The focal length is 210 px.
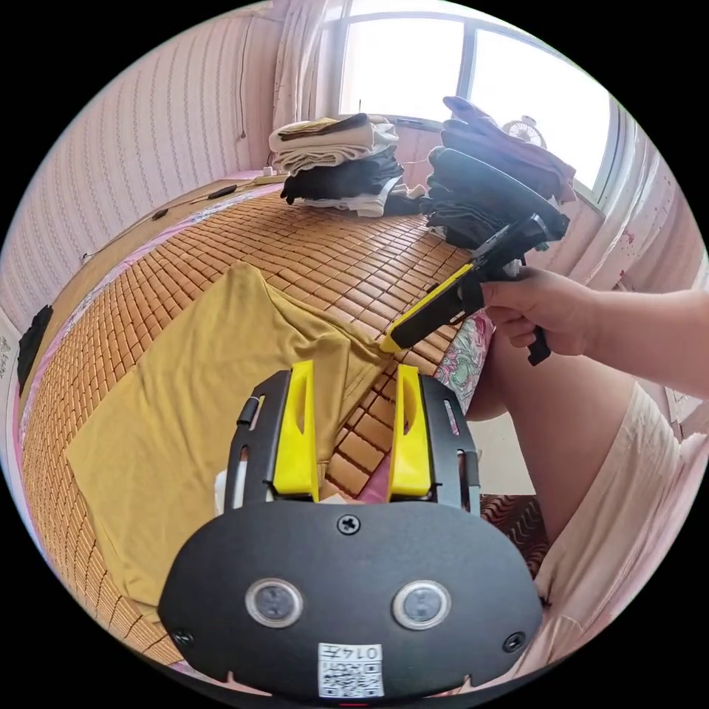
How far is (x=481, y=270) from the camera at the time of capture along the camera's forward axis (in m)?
0.132

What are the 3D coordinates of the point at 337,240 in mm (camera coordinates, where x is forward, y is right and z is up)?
(374, -43, 240)

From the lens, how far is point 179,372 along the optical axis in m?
0.190

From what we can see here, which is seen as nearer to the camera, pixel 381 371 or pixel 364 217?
pixel 381 371

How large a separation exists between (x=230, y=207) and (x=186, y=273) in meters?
0.447

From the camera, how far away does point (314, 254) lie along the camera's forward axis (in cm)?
33.8

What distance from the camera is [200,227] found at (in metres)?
0.441

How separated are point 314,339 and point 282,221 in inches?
15.85

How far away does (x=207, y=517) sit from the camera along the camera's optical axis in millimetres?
120

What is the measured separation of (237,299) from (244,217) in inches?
16.61

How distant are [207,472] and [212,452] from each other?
19 mm

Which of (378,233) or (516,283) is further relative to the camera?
(378,233)

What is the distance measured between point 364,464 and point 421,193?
0.668 meters

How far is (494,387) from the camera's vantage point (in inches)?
11.42

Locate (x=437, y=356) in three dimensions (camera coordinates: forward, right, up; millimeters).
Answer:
(240, 95, 5)

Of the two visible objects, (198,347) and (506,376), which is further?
(506,376)

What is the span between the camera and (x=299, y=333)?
229 mm

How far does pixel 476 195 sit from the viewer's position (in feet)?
0.988

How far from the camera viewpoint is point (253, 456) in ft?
0.215

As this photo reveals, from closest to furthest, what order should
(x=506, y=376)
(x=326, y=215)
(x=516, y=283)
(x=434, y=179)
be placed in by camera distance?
(x=516, y=283)
(x=506, y=376)
(x=434, y=179)
(x=326, y=215)

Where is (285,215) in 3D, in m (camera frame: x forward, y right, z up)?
(0.456, -0.196, 0.389)

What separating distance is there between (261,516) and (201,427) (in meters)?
0.175

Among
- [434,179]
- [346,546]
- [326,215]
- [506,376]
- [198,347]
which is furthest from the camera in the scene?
[326,215]
